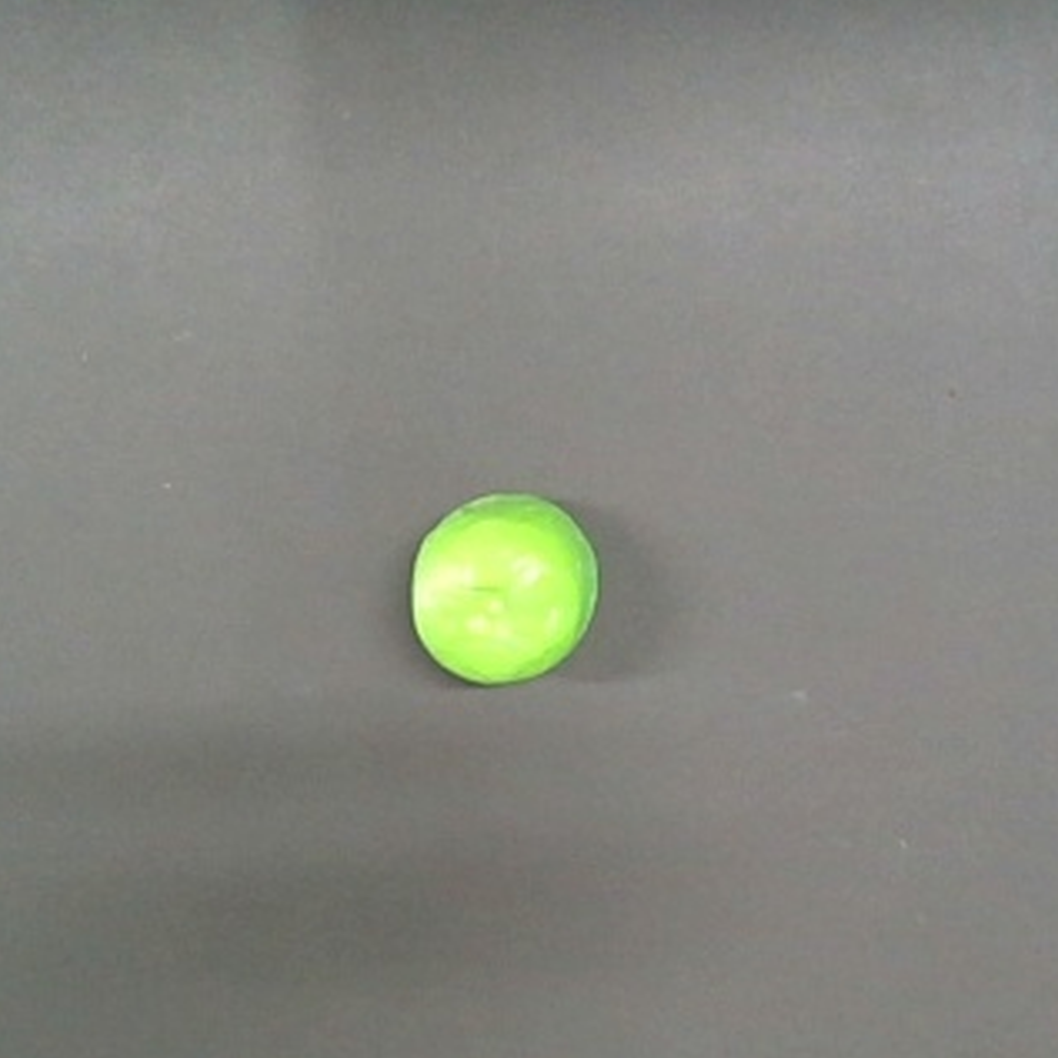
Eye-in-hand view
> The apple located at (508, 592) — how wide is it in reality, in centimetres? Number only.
7.5
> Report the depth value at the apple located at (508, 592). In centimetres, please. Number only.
50.1
